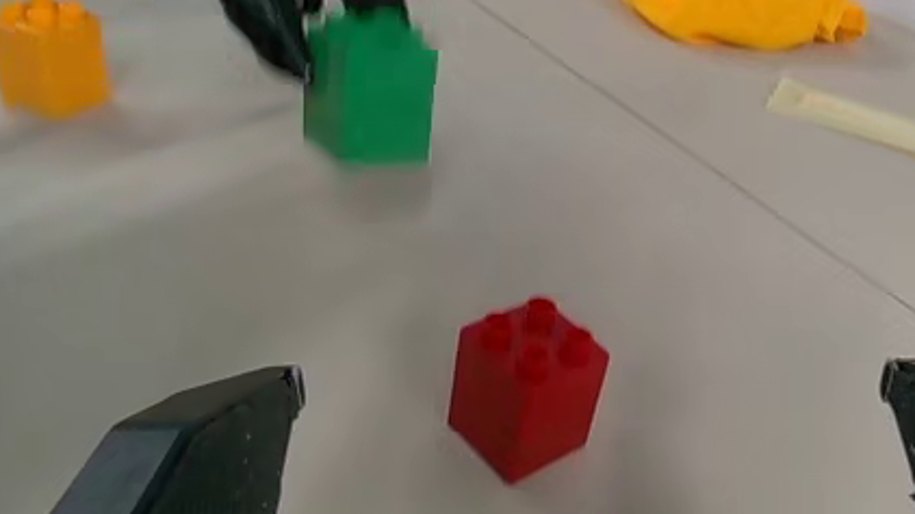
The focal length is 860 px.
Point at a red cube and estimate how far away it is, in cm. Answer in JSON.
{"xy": [523, 384], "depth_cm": 23.0}
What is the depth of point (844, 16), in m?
0.677
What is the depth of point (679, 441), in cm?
27.5
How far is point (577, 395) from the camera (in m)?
0.245
